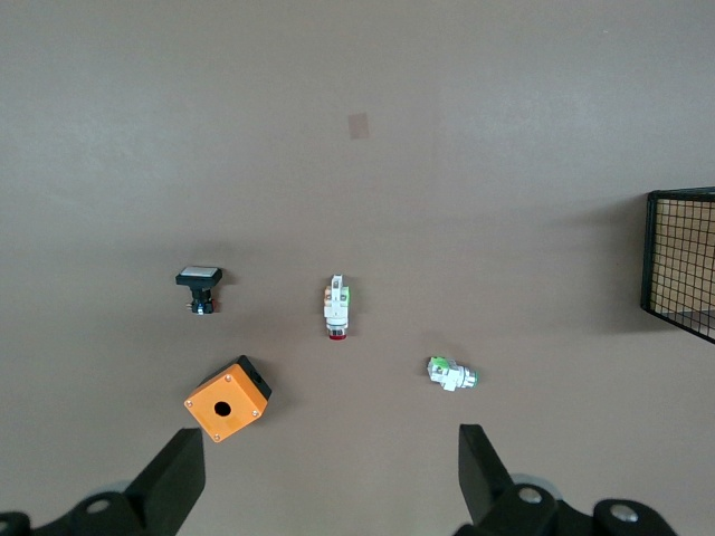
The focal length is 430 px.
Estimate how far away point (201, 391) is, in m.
0.550
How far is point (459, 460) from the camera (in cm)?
15.1
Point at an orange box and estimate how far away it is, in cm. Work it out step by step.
Pixel: (231, 396)
Edge pixels: (211, 375), (247, 424)
Size in the image = sqrt((247 - 211)^2 + (424 - 375)^2) = 61 px
Actual size ≈ 7.9 cm
Depth = focal length * actual size / size in the image = 430 * 7.9 / 61 = 55.7 cm
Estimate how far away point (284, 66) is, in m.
0.521
